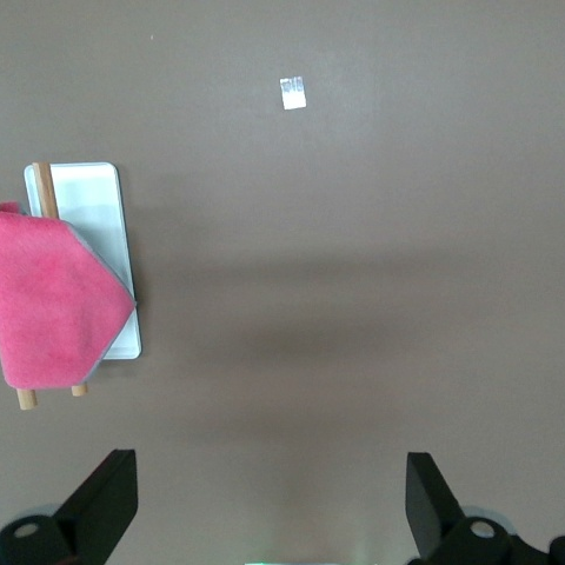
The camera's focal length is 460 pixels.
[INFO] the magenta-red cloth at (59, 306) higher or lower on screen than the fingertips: Higher.
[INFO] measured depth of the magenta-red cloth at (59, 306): 0.449 m.
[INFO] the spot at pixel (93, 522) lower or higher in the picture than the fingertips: Lower.
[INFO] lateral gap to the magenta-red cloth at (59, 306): Left by 0.231 m.
